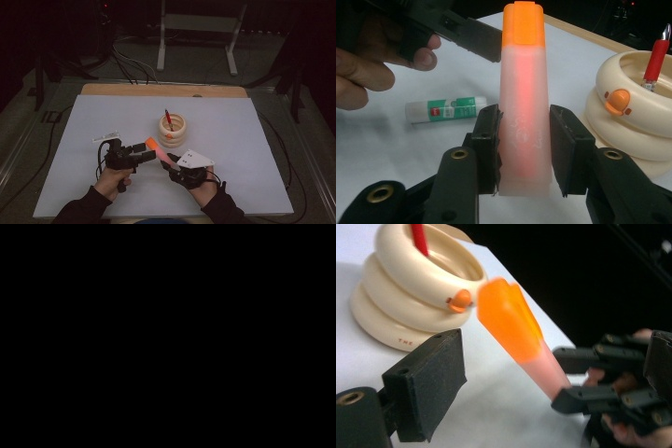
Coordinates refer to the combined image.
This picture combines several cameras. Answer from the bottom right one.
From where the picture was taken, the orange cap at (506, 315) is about 9 cm away.
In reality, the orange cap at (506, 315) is 2 cm wide.
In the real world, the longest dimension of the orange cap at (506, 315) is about 4 cm.
